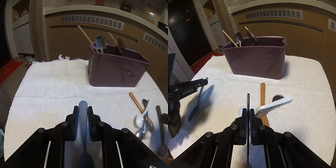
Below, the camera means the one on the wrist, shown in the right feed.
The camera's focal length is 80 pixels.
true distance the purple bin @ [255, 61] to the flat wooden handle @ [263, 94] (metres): 0.092
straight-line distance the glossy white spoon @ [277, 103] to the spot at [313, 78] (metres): 0.165
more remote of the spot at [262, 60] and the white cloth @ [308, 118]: spot at [262, 60]
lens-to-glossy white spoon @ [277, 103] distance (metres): 0.176
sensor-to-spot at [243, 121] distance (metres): 0.089
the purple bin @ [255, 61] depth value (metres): 0.219
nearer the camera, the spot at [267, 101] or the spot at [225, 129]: spot at [225, 129]
